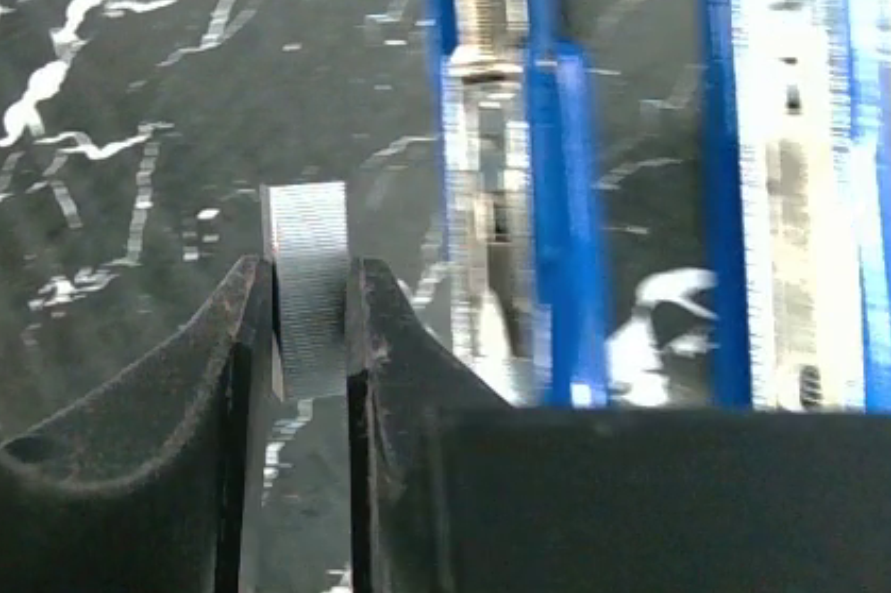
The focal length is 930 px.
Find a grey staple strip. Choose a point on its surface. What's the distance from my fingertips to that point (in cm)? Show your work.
Where the fingertips would meet: pixel (310, 278), depth ≈ 14.9 cm
Grey staple strip: pixel (303, 207), depth ≈ 15.4 cm
Ahead = object depth − fingertip depth = 15.4 − 14.9 = 0.5 cm
Right of the fingertips ≈ -0.1 cm
Down from the fingertips ≈ -1.1 cm
Total distance = √(ahead² + right² + down²) = √(0.5² + (-0.1)² + (-1.1)²) = 1.2 cm
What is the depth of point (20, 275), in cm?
29.0
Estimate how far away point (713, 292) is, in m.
0.198
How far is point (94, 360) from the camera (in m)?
0.278
